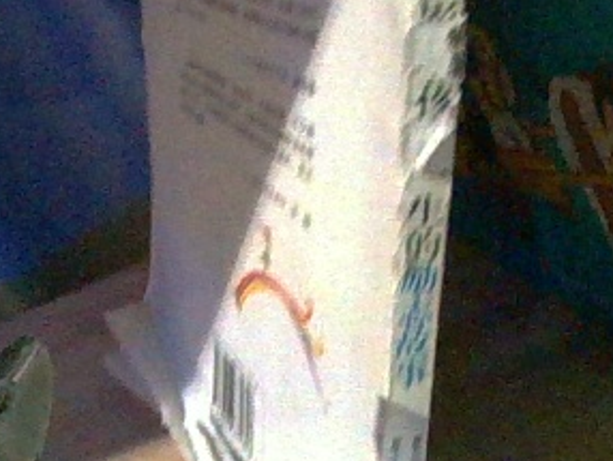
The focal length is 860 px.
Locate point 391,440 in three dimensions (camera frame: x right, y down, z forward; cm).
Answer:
(1.4, 3.6, 14.7)

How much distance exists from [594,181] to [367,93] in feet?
0.251

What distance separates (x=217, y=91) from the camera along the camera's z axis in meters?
0.191

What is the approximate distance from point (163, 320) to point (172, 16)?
94 millimetres

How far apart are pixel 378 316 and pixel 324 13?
5.1cm

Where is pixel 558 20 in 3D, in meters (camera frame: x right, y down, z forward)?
(0.048, -0.040, 0.162)

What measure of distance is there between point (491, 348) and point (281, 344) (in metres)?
0.087

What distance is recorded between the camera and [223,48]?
0.184m

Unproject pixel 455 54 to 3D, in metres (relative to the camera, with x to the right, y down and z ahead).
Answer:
(0.021, -0.025, 0.120)

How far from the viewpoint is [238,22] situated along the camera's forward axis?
175 millimetres

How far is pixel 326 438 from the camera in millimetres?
168

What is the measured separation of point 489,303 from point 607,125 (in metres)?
0.104

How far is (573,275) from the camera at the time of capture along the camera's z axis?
228mm

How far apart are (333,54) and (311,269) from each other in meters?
0.042

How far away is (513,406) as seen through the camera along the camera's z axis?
0.225 m

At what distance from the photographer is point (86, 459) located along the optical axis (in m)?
0.291

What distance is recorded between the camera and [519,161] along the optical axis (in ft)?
0.706

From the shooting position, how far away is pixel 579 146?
0.602ft
